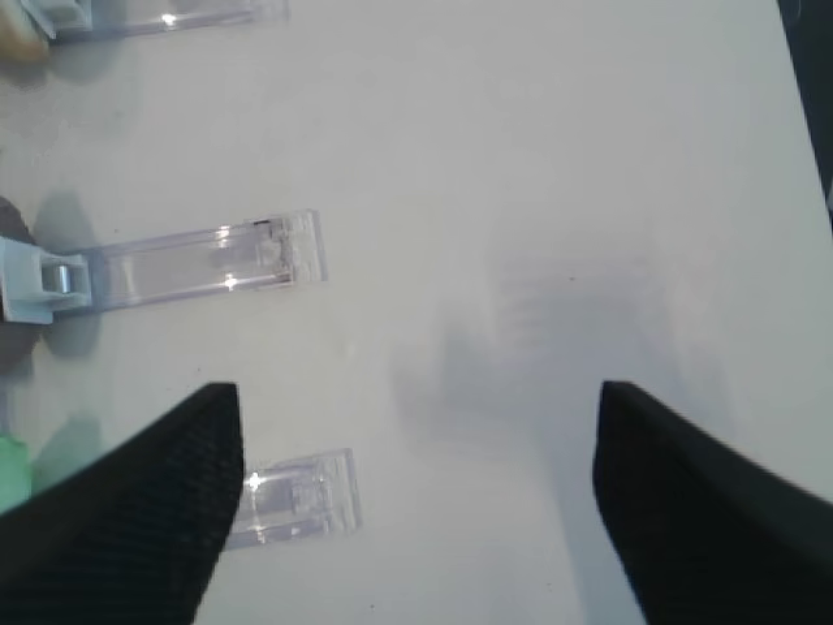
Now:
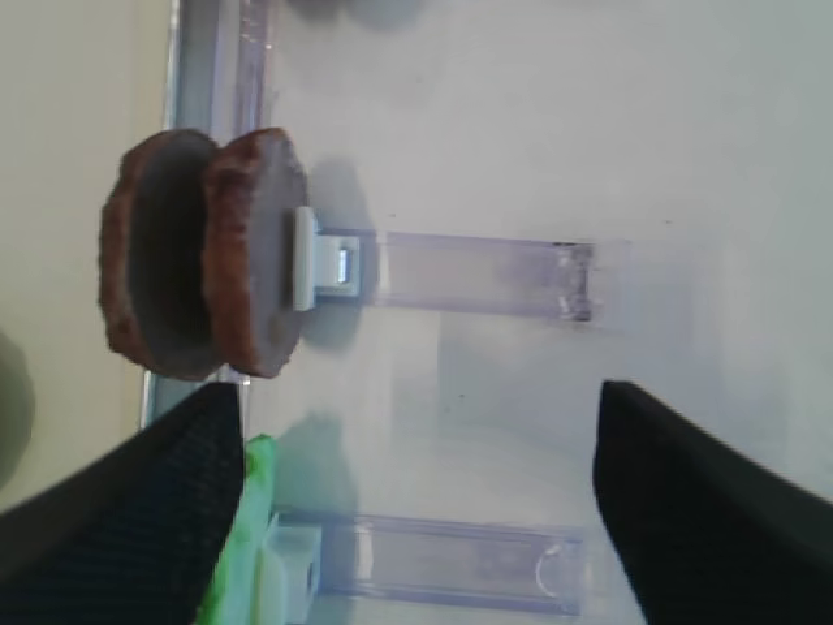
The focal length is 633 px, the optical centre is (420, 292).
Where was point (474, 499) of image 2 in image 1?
hidden
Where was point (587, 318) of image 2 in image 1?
[290, 279]
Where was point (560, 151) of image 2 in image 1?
[243, 149]
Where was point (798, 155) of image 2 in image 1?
[432, 112]
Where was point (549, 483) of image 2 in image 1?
[291, 423]
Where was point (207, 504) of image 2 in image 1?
on the gripper
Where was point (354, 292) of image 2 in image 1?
[86, 301]
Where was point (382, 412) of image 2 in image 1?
[134, 400]
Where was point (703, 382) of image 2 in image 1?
[398, 307]
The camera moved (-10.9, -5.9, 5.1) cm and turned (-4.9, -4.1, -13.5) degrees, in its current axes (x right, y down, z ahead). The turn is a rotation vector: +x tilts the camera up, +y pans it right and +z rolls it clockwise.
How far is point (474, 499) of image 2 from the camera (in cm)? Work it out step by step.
Same point in image 1: hidden, so can't triangulate
Estimated depth ≈ 27.7 cm
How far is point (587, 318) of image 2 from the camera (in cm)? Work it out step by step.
Same point in image 1: (290, 279)
Lens distortion: small
Corrected for the turn = (290, 279) rotated by (4.9, 4.1, 13.5) degrees = (348, 201)
Shift in x = 348 - 587 = -239 px
Pixels from centre = 348 - 420 = -72 px
Depth = (focal length * move right - pixels from centre * move ahead) / shift = (633 * (-10.9) - (-72) * 5.1) / (-239) = (-6899.7 - (-367.2)) / (-239) = -6532.5 / (-239) = 27.3 cm
